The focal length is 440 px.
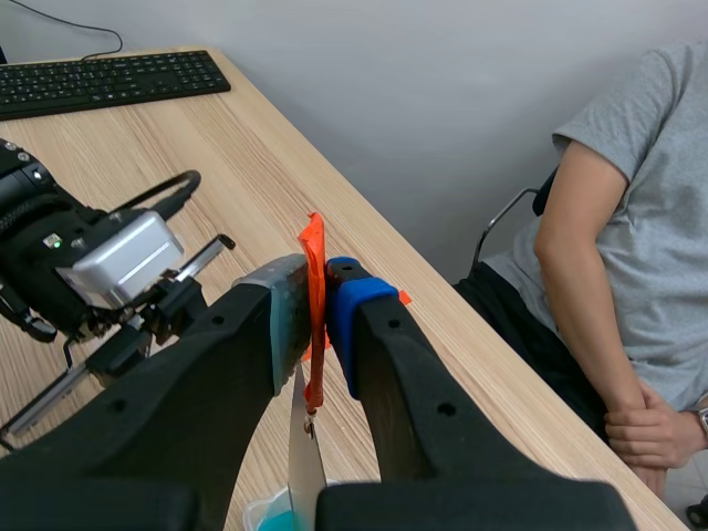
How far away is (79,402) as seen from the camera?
383mm

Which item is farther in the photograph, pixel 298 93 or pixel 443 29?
pixel 298 93

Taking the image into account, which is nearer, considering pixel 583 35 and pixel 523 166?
pixel 583 35

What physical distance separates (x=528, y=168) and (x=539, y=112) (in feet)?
0.449

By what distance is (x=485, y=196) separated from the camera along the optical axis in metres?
1.037

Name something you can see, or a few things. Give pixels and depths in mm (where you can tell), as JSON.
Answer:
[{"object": "strip", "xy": [301, 456]}, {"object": "keyboard", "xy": [112, 81], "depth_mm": 674}]

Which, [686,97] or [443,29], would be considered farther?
[443,29]

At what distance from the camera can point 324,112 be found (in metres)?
0.915

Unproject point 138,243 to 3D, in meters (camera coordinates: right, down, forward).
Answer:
(-0.106, -0.009, 0.205)

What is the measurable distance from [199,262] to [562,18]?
0.772 meters

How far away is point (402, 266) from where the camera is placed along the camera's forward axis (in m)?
0.575

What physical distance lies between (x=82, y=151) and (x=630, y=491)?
30.68 inches

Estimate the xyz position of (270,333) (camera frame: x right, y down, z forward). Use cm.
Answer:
(-2.1, 1.6, 10.0)

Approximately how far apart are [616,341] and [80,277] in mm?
693

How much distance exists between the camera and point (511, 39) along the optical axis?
77.8 centimetres

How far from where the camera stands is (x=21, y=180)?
0.835ft

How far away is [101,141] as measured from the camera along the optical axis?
605mm

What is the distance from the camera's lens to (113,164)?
1.909 ft
